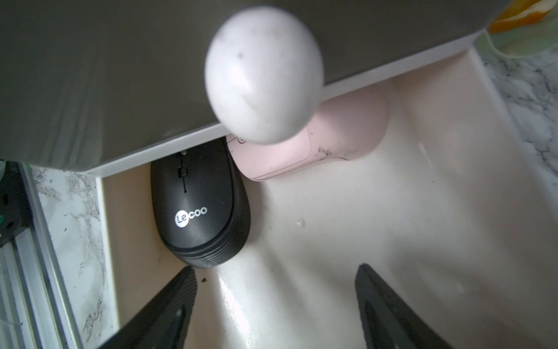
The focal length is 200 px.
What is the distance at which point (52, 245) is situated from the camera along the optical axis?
23.9 cm

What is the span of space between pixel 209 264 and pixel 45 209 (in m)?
0.273

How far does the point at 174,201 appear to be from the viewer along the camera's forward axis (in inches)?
5.45

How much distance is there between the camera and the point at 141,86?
0.062 meters

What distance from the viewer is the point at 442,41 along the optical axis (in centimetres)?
8.5

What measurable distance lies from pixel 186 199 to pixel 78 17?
0.351 ft

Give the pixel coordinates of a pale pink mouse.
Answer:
(317,141)

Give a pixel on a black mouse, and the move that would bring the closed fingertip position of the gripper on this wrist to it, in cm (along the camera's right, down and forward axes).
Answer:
(196, 205), offset (-5.2, -2.7, 4.0)

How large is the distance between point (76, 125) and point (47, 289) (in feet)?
0.939

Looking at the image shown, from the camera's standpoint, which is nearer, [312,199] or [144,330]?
[144,330]

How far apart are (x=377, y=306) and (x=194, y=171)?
12.7 cm

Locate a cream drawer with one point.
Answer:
[393, 211]

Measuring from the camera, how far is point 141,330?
62 mm

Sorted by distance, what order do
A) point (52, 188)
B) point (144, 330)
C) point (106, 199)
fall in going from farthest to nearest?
1. point (52, 188)
2. point (106, 199)
3. point (144, 330)

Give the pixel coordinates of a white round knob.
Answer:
[263,76]

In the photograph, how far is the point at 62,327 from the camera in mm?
213

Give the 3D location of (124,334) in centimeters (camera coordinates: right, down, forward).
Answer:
(-4.5, 4.7, 6.0)

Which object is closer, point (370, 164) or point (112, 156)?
point (112, 156)

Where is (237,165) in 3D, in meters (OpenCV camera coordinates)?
(-0.025, -0.003, 0.139)

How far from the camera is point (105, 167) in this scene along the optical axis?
0.338 ft

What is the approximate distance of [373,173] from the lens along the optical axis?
14.8 centimetres
